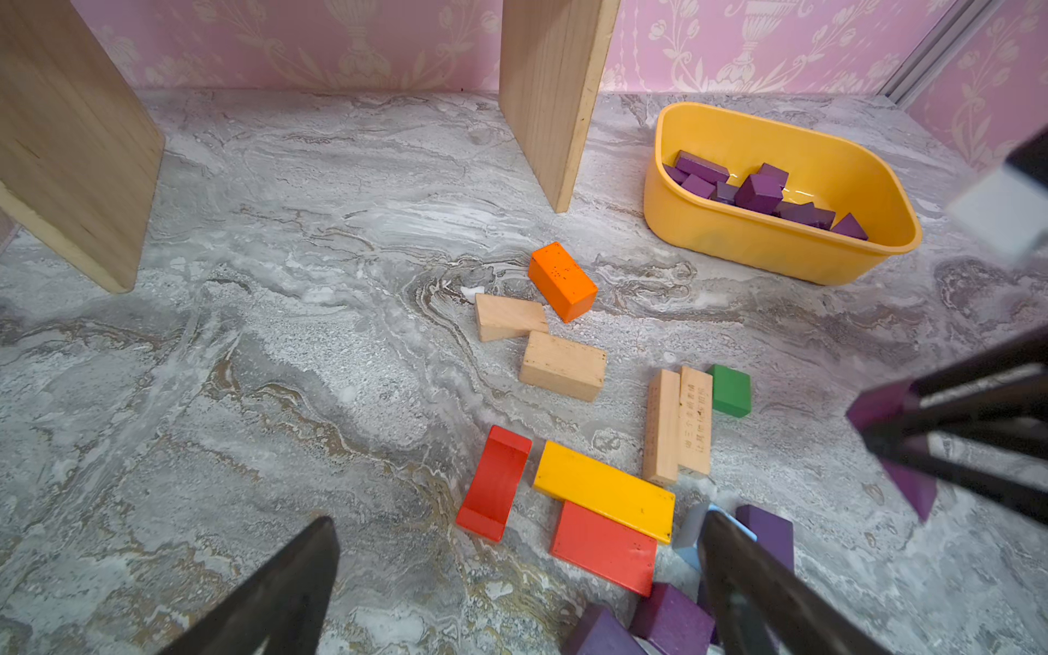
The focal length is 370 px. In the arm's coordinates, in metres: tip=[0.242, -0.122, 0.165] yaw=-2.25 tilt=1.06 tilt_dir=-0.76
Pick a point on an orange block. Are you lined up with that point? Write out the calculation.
Orange block: at (565, 285)
Going straight down, the gripper lands at: (487, 561)
Offset right in the picture: about 0.055 m
Offset up in the picture: about 0.182 m
Picture right, in the arm's axes = (cos(yaw), sin(yaw)) = (cos(-2.25), sin(-2.25)) = (-0.628, -0.778)
Picture up, in the arm's axes = (-sin(yaw), cos(yaw)) = (0.778, -0.628)
Move = offset right * picture right + offset up * picture up = 0.055 * (-0.628, -0.778) + 0.182 * (0.778, -0.628) = (0.107, -0.157) m
Goal = tip + move = (0.242, -0.122) + (0.107, -0.157) = (0.349, -0.279) m
Distance to move = sqrt(0.107^2 + (-0.157)^2) = 0.190 m
Lined up (within 0.02 m)? 0.190 >= 0.02, so no
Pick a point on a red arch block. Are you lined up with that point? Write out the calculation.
Red arch block: at (482, 517)
Going straight down, the gripper lands at: (487, 561)
Offset right in the picture: about -0.006 m
Offset up in the picture: about 0.019 m
Picture right, in the arm's axes = (cos(yaw), sin(yaw)) = (cos(-2.25), sin(-2.25)) = (-0.628, -0.778)
Picture up, in the arm's axes = (-sin(yaw), cos(yaw)) = (0.778, -0.628)
Move = offset right * picture right + offset up * picture up = -0.006 * (-0.628, -0.778) + 0.019 * (0.778, -0.628) = (0.019, -0.007) m
Goal = tip + move = (0.242, -0.122) + (0.019, -0.007) = (0.261, -0.129) m
Distance to move = sqrt(0.019^2 + (-0.007)^2) = 0.02025 m
Lined up (within 0.02 m)? 0.02025 >= 0.02, so no
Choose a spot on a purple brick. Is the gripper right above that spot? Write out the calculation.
Purple brick: at (671, 621)
Going straight down, the gripper lands at: (487, 561)
Offset right in the picture: about 0.097 m
Offset up in the picture: about -0.027 m
Picture right, in the arm's axes = (cos(yaw), sin(yaw)) = (cos(-2.25), sin(-2.25)) = (-0.628, -0.778)
Picture up, in the arm's axes = (-sin(yaw), cos(yaw)) = (0.778, -0.628)
Move = offset right * picture right + offset up * picture up = 0.097 * (-0.628, -0.778) + (-0.027) * (0.778, -0.628) = (-0.082, -0.059) m
Goal = tip + move = (0.242, -0.122) + (-0.082, -0.059) = (0.160, -0.181) m
Distance to move = sqrt((-0.082)^2 + (-0.059)^2) = 0.101 m
Lined up (within 0.02 m)? 0.101 >= 0.02, so no
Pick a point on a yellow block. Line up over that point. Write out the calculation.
Yellow block: at (573, 478)
Going straight down, the gripper lands at: (487, 561)
Offset right in the picture: about 0.053 m
Offset up in the picture: about 0.043 m
Picture right, in the arm's axes = (cos(yaw), sin(yaw)) = (cos(-2.25), sin(-2.25)) = (-0.628, -0.778)
Picture up, in the arm's axes = (-sin(yaw), cos(yaw)) = (0.778, -0.628)
Move = offset right * picture right + offset up * picture up = 0.053 * (-0.628, -0.778) + 0.043 * (0.778, -0.628) = (0.000, -0.068) m
Goal = tip + move = (0.242, -0.122) + (0.000, -0.068) = (0.242, -0.190) m
Distance to move = sqrt(0.000^2 + (-0.068)^2) = 0.068 m
Lined up already (within 0.02 m)? 0.068 >= 0.02, so no
